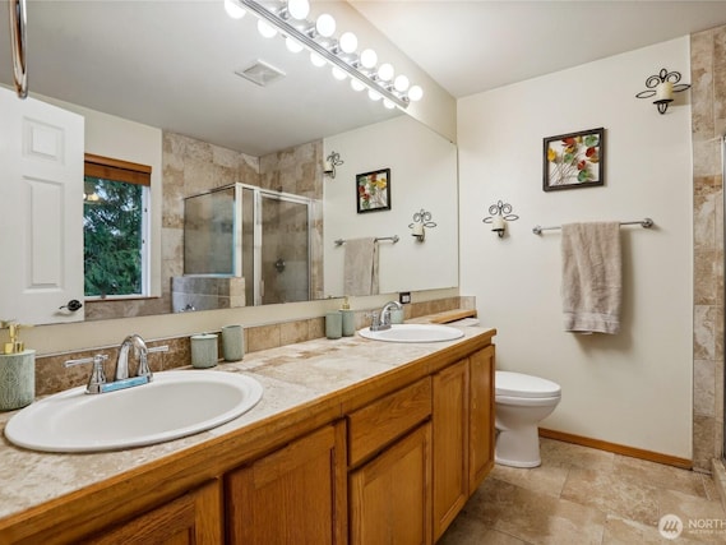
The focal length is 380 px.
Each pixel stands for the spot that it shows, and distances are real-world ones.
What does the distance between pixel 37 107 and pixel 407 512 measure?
1466 mm

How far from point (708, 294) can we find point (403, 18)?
6.91 feet

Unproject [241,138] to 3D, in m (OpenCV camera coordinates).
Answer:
(-0.43, -0.48, 1.35)

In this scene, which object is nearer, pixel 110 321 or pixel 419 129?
pixel 110 321

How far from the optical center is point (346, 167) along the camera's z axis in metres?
1.83

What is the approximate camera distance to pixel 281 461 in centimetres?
76

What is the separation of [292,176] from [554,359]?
1953 mm

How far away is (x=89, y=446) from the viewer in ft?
1.96

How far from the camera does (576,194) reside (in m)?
2.30

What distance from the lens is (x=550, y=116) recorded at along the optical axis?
2.39 m

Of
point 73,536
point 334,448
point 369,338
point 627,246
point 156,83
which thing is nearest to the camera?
point 73,536

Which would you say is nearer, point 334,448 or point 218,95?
point 334,448

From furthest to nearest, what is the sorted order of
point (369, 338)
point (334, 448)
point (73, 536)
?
1. point (369, 338)
2. point (334, 448)
3. point (73, 536)

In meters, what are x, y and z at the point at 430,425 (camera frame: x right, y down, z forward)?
(0.23, 0.52, 1.27)

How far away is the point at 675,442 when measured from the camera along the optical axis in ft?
6.67

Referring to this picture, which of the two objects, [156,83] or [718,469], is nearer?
[156,83]

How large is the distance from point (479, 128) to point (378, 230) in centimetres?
124

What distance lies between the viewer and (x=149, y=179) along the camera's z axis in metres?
1.10

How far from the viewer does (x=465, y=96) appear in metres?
2.73

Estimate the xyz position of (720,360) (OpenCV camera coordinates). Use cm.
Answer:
(181, 45, 189)

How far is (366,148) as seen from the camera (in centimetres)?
200

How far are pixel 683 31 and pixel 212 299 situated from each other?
2.66 meters

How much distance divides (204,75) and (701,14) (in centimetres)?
234
